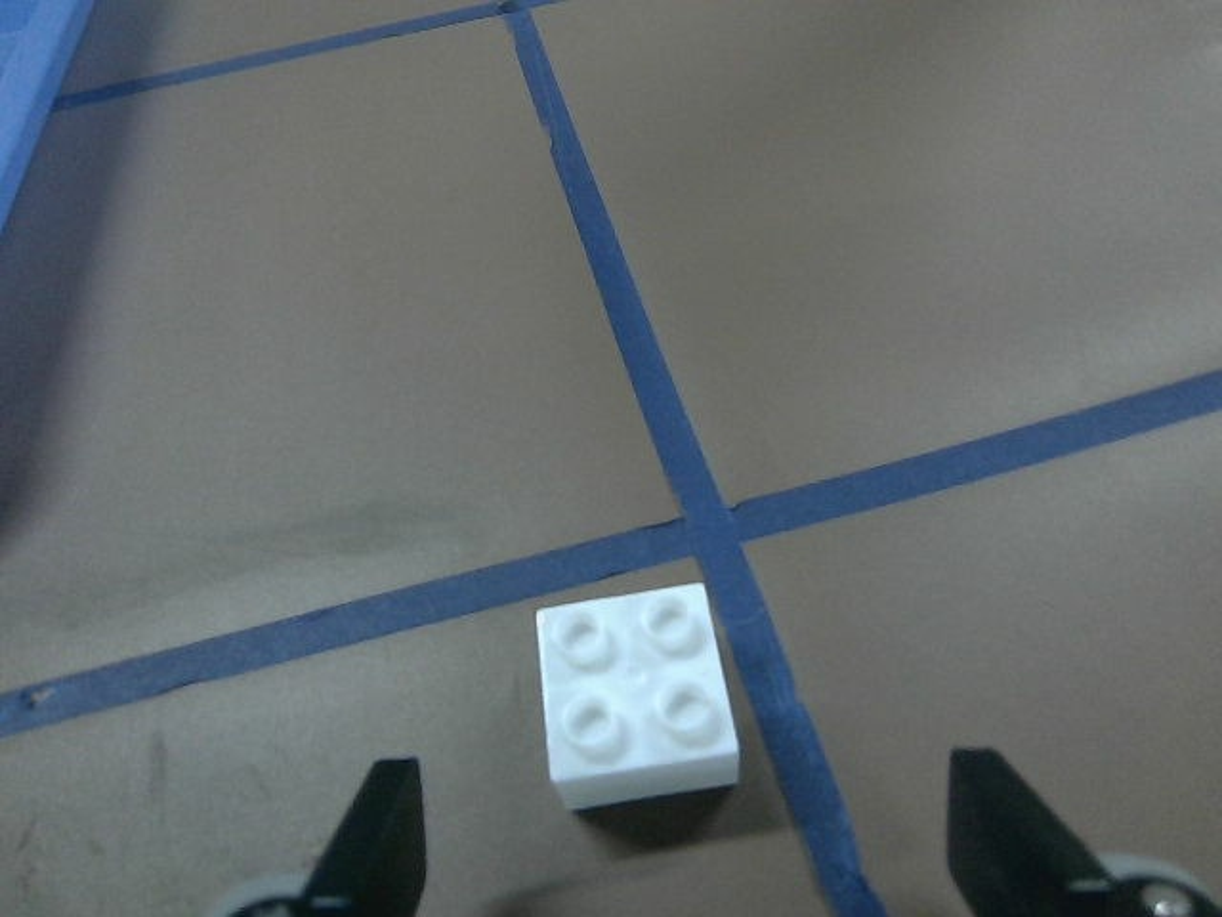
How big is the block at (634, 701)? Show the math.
Actual size ~ 3.5 cm
Opposite edges: (617, 596), (650, 795)
Size in pixels = sqrt((650 - 617)**2 + (795 - 596)**2) = 202 px
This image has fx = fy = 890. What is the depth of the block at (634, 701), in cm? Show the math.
Distance = focal length * actual size / size in pixels = 890 * 3.5 / 202 = 15.4 cm
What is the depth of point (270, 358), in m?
0.238
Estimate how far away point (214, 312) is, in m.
0.251
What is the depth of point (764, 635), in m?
0.178
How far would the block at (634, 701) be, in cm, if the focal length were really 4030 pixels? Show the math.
Distance = focal length * actual size / size in pixels = 4030 * 3.5 / 202 = 69.8 cm
